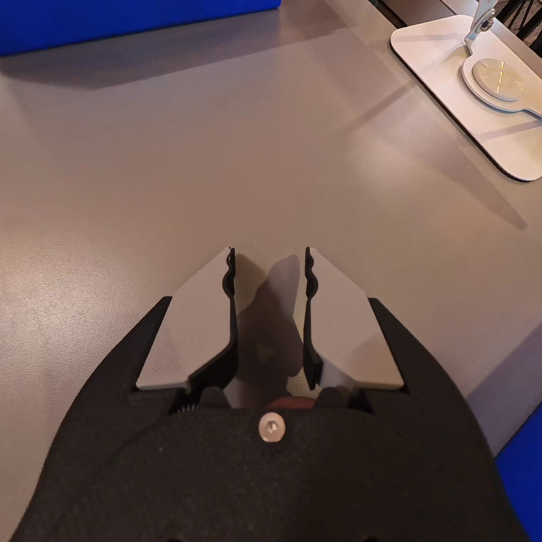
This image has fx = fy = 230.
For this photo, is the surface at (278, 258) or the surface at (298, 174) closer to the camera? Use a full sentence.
In the comparison between the surface at (278, 258) and the surface at (298, 174), the closer to the camera is the surface at (278, 258).

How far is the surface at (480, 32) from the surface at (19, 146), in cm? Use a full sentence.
In the real scene, the surface at (480, 32) and the surface at (19, 146) are separated by 48.2 cm, point to point.

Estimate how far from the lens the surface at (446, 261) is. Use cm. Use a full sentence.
The range from the camera to the surface at (446, 261) is 18.5 cm.

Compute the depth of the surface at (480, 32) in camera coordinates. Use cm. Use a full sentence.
The photo places the surface at (480, 32) at a depth of 27.1 cm.

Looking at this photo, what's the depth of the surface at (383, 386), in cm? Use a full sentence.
The z-distance from the camera to the surface at (383, 386) is 6.2 cm.

